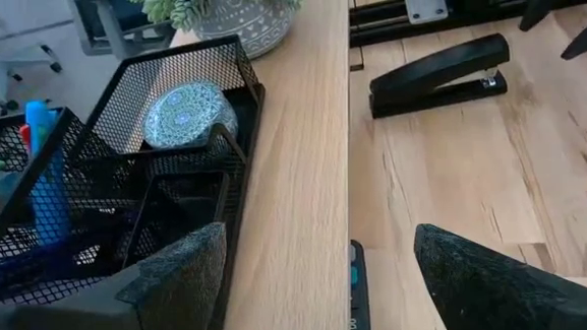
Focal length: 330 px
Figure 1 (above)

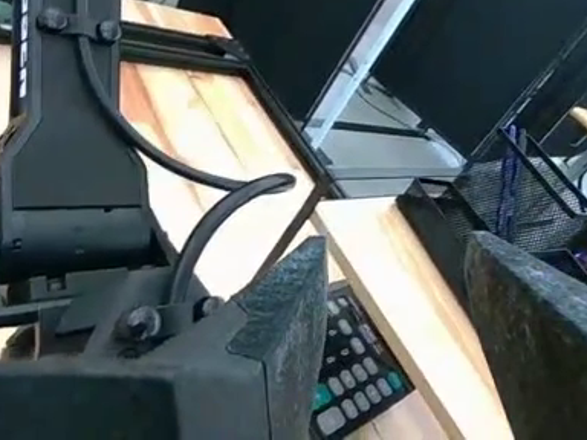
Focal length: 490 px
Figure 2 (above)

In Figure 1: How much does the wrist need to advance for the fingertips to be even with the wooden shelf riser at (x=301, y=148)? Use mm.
131 mm

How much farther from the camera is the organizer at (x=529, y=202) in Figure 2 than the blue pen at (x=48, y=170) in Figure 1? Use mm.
284 mm

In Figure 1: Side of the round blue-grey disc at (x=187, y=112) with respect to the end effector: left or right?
left

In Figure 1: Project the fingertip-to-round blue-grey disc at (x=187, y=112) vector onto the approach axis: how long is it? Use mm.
127 mm

